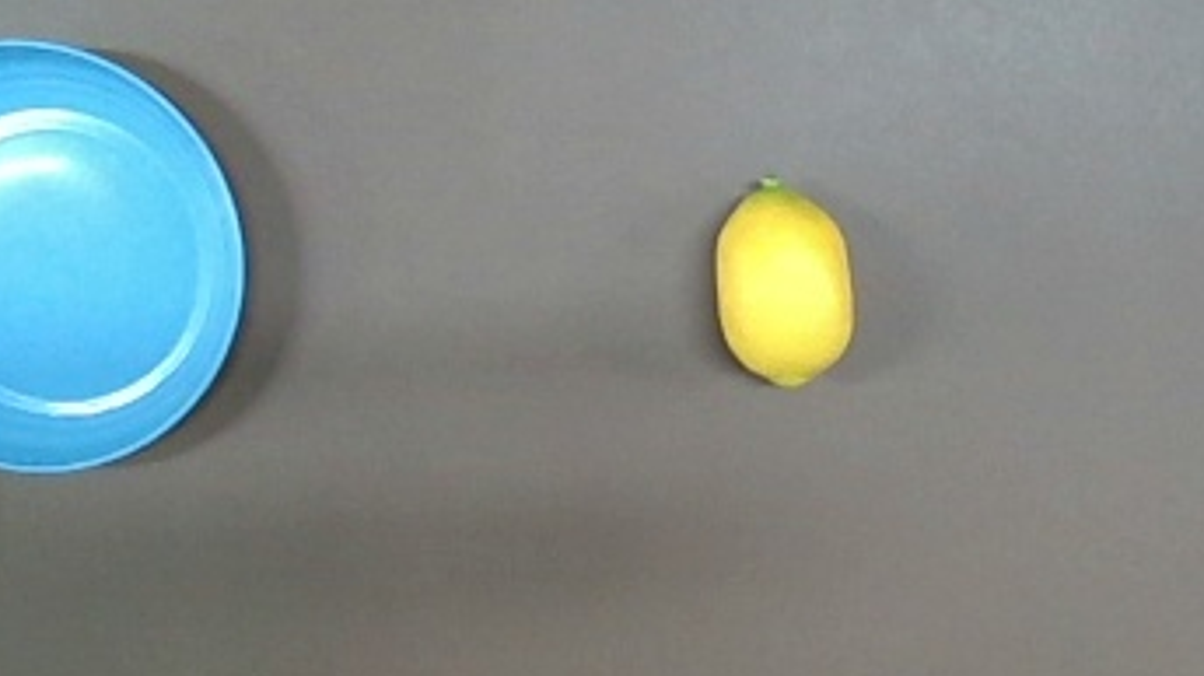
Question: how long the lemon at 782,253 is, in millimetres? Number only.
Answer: 88

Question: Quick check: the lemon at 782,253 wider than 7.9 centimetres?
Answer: No.

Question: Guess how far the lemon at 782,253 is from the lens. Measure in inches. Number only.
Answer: 22.8

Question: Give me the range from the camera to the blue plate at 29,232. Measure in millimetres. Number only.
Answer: 631

